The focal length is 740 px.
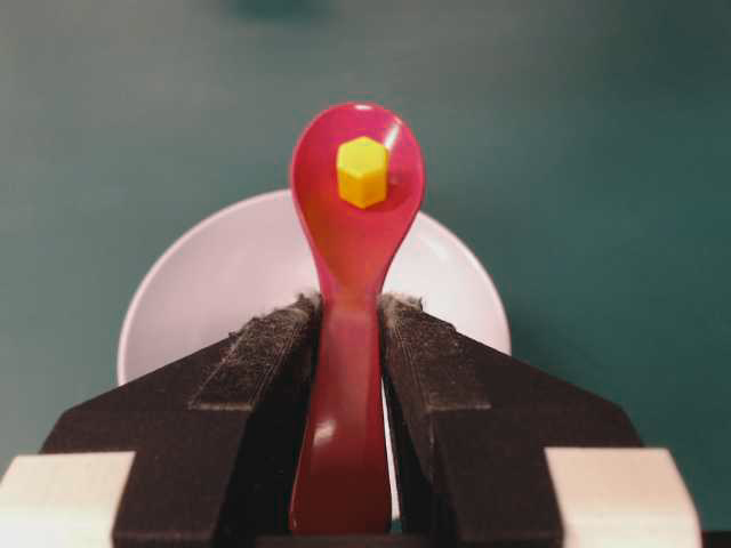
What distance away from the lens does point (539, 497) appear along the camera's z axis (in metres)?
0.078

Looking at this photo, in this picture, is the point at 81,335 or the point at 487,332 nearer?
the point at 487,332

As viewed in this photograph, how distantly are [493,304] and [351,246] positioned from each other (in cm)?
12.7

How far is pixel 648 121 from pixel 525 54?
0.092 m

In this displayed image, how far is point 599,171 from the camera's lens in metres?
0.427

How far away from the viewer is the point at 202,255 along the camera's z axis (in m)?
0.319

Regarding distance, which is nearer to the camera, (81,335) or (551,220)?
(81,335)

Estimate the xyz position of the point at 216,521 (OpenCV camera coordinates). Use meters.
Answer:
(-0.015, 0.025, 0.079)

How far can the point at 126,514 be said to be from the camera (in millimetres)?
77

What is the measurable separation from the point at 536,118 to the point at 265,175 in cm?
16.8

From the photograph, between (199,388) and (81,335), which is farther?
(81,335)

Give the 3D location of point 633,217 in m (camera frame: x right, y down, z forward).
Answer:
(0.148, -0.036, 0.407)

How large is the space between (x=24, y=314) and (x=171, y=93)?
0.175m

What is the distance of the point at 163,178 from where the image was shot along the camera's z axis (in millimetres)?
419

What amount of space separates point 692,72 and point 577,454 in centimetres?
46.8

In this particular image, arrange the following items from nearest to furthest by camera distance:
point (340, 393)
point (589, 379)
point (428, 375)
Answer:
point (428, 375)
point (340, 393)
point (589, 379)

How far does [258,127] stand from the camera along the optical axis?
1.460 feet

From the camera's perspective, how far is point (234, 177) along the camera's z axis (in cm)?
42.1

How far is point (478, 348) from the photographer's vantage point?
0.117m

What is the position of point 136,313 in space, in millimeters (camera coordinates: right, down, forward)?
(-88, 12, 291)

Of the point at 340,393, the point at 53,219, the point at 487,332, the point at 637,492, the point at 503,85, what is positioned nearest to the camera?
the point at 637,492

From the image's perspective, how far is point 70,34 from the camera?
49.5cm

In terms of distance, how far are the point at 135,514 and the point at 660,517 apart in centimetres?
5.4
